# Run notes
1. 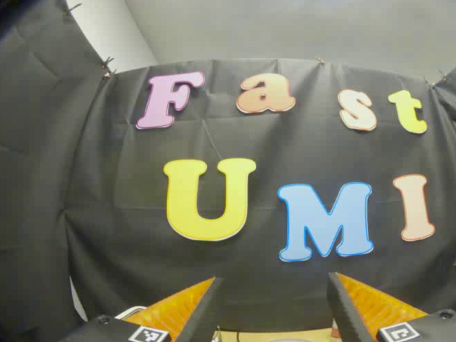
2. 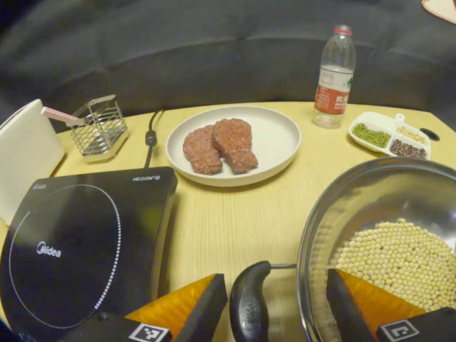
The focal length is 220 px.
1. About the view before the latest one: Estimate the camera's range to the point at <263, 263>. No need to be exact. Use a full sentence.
The z-distance from the camera to the point at <263, 263> is 673mm.
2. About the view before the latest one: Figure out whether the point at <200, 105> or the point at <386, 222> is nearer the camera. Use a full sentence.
Of the point at <386, 222> and the point at <200, 105>, the lower depth value goes to the point at <386, 222>.
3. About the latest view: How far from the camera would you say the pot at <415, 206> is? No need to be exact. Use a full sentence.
Relative to the camera, the pot at <415, 206> sits at a depth of 179mm.
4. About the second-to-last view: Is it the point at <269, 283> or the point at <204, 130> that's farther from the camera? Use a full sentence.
As for the point at <269, 283> and the point at <204, 130>, the farther away is the point at <204, 130>.
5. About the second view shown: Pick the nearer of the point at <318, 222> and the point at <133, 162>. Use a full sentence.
Of the point at <318, 222> and the point at <133, 162>, the shallower in depth is the point at <318, 222>.
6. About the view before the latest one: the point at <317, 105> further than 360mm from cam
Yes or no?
Yes
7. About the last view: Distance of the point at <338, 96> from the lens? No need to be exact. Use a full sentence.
The point at <338, 96> sits 327mm from the camera.
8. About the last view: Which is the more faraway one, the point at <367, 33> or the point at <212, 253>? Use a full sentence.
Ranking the point at <367, 33> and the point at <212, 253> by depth, the farther comes out as the point at <367, 33>.
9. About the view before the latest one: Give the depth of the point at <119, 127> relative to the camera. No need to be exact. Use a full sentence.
The estimated depth of the point at <119, 127> from the camera is 896mm.
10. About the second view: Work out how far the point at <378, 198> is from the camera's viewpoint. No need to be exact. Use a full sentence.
The distance between the lens and the point at <378, 198> is 187mm.
